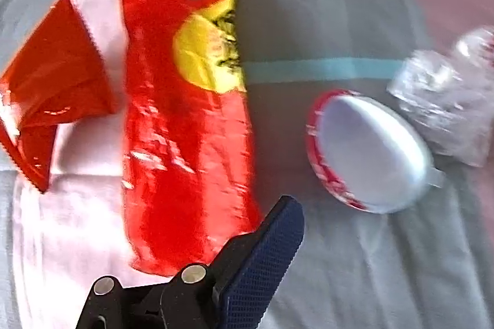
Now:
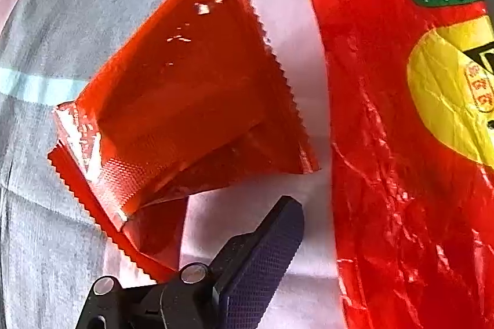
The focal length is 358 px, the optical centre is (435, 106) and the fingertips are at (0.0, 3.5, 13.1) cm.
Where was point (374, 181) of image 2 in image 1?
[144, 109]
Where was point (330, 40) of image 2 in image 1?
[130, 31]
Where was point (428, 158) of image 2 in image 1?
[178, 92]
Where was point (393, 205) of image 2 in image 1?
[153, 122]
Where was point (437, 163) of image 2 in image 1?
[183, 94]
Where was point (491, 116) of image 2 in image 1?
[219, 58]
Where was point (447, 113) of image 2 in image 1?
[194, 62]
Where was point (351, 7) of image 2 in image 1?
[144, 8]
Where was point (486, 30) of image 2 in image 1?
[230, 3]
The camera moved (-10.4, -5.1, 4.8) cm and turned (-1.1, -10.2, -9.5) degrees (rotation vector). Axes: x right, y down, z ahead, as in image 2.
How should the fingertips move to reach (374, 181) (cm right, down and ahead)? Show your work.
Same point in image 1: (144, 109)
Lens distortion: too large to triangulate
Depth ≈ 11.8 cm
Right of the camera = (x - centre x) * depth / focal length = (374 - 435) * 11.8 / 358 = -2.0 cm
Down from the camera = (y - centre y) * depth / focal length = (181 - 106) * 11.8 / 358 = 2.5 cm
From the fingertips = (right, down, depth) - fingertips = (-2.0, 2.5, 11.8) - (0.0, 3.5, 13.1) = (-2.0, -1.0, -1.3) cm
If I closed now, would that point be between the fingertips? maybe
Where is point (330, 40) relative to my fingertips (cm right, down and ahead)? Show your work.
Same point in image 1: (130, 31)
Lens distortion: too large to triangulate
Depth ≈ 13.4 cm
Right of the camera ≈ -4.1 cm
Down from the camera ≈ -2.6 cm
From the fingertips = (right, down, depth) - fingertips = (-4.1, -2.6, 13.4) - (0.0, 3.5, 13.1) = (-4.1, -6.1, 0.3) cm
If I closed now, would that point be between the fingertips? no
